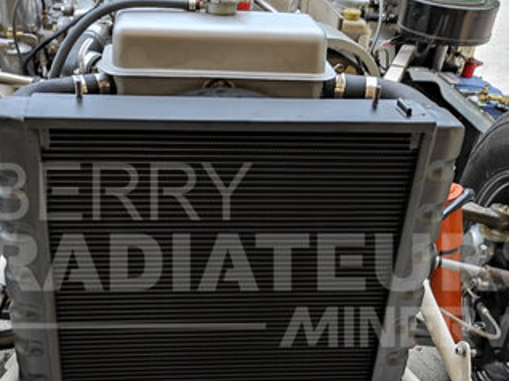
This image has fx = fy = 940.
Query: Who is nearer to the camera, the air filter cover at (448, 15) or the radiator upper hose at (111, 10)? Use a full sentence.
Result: Comparing the air filter cover at (448, 15) and the radiator upper hose at (111, 10), the smaller distance from the camera belongs to the radiator upper hose.
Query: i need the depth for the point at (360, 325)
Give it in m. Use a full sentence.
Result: The point at (360, 325) lies at roughly 1.303 m from the camera.
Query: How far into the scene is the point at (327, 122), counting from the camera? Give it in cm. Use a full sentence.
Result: The estimated depth of the point at (327, 122) from the camera is 113.0 cm.
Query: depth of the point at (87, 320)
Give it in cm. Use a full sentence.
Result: The camera sees the point at (87, 320) at a depth of 125.2 cm.
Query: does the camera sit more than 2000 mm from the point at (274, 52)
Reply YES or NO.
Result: NO.
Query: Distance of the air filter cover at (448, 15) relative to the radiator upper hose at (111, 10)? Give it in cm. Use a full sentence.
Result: A straight line from the radiator upper hose at (111, 10) to the air filter cover at (448, 15) would be 104.4 cm long.
